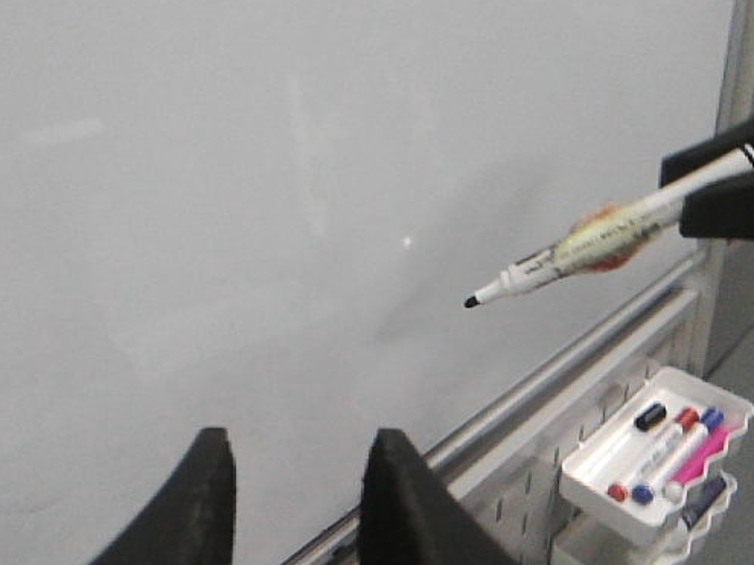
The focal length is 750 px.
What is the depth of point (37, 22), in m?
0.235
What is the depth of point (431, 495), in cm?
9.1
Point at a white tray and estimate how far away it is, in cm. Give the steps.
Position in the image: (640, 523)
Endpoints: (616, 416), (700, 485)
Size in pixels = sqrt((700 - 616)**2 + (485 - 416)**2) = 109 px
True size ~ 9.3 cm
Depth = focal length * true size / size in pixels = 750 * 9.3 / 109 = 64.0 cm
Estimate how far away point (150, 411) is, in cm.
30.8
